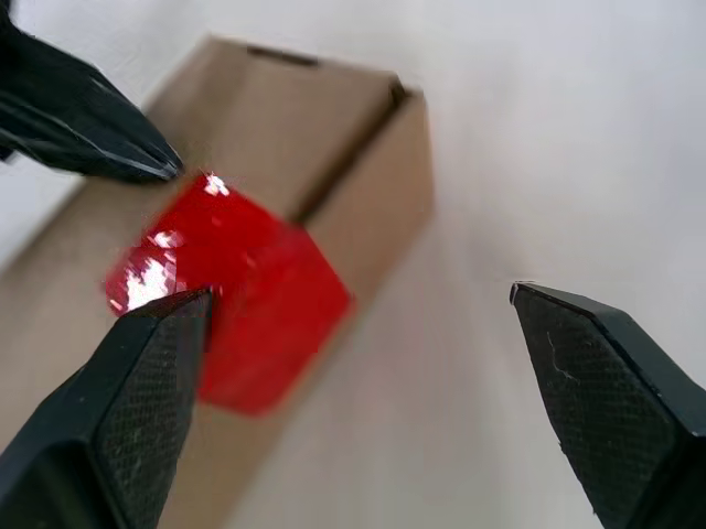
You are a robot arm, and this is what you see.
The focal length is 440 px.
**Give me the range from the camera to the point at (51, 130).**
120 millimetres

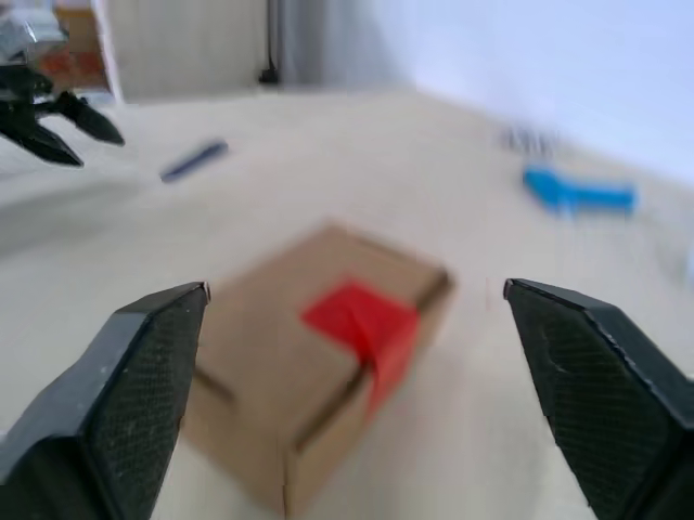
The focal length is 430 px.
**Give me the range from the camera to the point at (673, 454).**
56 millimetres

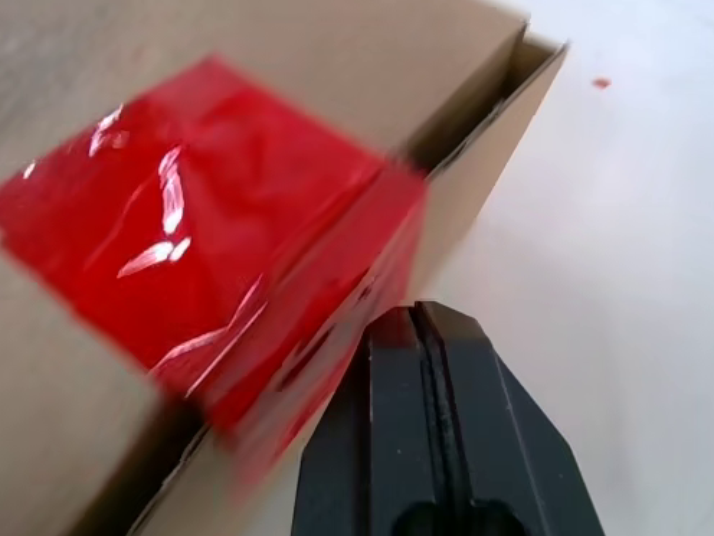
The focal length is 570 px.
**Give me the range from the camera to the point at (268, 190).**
86 millimetres

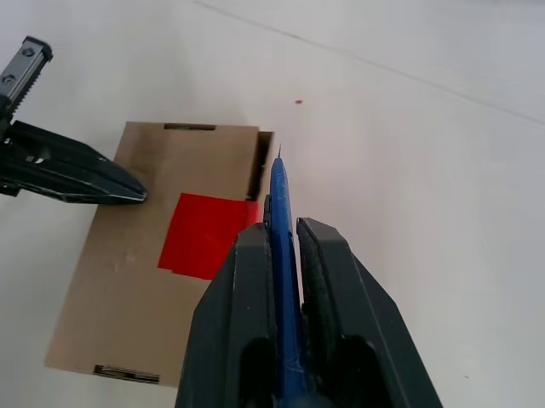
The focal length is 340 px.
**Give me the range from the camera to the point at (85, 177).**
178 millimetres

